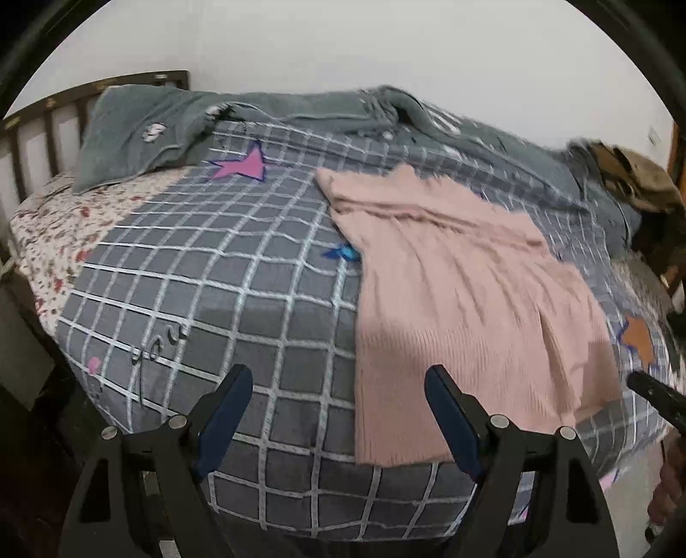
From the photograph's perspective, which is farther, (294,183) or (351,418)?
(294,183)

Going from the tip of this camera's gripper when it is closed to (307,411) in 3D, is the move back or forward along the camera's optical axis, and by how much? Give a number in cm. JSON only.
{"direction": "forward", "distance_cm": 4.3}

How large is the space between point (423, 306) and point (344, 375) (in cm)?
8.4

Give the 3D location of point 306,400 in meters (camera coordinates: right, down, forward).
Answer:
(-0.023, 0.073, 0.178)

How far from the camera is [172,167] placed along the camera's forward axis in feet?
1.64

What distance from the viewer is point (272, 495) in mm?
145

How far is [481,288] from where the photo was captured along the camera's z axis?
0.731 ft

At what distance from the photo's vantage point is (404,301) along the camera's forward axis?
0.686 feet

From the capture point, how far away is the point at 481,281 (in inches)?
9.02

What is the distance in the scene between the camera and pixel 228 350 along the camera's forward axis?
19.3 cm

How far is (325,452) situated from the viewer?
15.9 cm

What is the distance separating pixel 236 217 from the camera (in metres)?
0.29

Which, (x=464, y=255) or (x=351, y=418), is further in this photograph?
(x=464, y=255)

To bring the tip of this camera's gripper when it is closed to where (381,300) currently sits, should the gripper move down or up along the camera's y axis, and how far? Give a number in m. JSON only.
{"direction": "up", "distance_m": 0.033}

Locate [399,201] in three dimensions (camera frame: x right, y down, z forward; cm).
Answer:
(7.9, -12.7, 32.5)

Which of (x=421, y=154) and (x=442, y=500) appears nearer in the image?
(x=442, y=500)

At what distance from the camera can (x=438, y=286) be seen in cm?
22.2

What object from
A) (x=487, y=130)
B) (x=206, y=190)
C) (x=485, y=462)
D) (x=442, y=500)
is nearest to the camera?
(x=485, y=462)

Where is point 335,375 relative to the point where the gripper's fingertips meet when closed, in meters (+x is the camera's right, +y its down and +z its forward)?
(-0.002, 0.022, 0.058)

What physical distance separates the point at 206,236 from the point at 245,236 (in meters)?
0.05

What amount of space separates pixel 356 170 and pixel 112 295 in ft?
1.62

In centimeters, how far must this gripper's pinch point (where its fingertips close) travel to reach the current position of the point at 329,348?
6.8

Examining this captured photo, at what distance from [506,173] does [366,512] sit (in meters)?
0.69

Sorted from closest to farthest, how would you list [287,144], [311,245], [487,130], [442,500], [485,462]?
[485,462], [442,500], [311,245], [287,144], [487,130]

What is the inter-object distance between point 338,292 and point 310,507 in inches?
6.83

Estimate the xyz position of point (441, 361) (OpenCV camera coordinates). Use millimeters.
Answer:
(78, 48, 187)

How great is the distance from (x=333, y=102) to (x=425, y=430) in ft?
2.25
